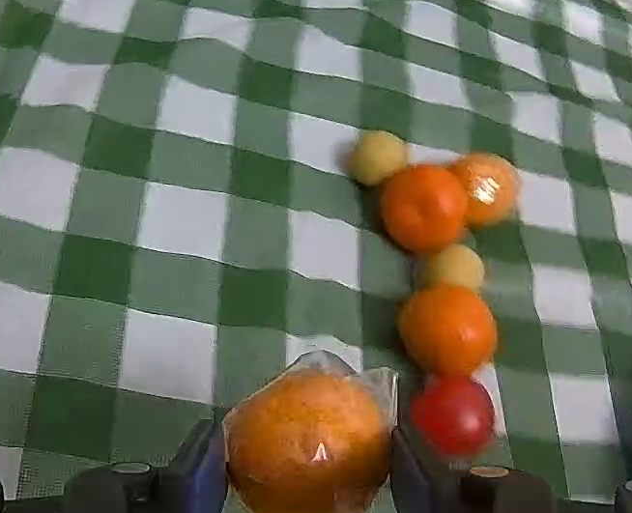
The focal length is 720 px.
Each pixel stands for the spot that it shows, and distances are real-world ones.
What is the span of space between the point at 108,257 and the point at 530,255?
198 millimetres

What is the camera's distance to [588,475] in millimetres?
278

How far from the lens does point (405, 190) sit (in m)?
0.304

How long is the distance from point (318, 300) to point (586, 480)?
0.136m

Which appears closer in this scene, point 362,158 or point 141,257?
point 141,257

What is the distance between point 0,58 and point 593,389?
0.304 metres

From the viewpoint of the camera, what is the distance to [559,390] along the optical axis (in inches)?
11.85

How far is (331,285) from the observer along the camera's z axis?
291mm

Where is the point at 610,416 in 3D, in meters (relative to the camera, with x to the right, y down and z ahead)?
(0.133, 0.072, 0.300)

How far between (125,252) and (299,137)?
104 millimetres

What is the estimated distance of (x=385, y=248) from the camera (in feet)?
1.023

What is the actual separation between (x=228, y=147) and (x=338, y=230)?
60 mm

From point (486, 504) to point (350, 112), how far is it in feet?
0.888

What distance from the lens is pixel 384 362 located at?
280mm

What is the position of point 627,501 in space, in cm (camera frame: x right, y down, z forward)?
(4.3, 3.3, 8.8)

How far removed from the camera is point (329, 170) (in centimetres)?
32.4

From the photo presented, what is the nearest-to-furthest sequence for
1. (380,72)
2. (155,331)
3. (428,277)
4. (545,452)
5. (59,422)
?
1. (59,422)
2. (155,331)
3. (545,452)
4. (428,277)
5. (380,72)

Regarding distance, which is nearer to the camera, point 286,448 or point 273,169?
point 286,448

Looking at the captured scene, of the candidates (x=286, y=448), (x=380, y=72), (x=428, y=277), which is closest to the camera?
(x=286, y=448)

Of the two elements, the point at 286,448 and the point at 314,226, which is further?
the point at 314,226

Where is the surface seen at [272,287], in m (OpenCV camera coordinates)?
(-0.017, 0.012, 0.281)

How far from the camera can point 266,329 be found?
0.884 feet

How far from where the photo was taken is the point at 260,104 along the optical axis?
12.94 inches
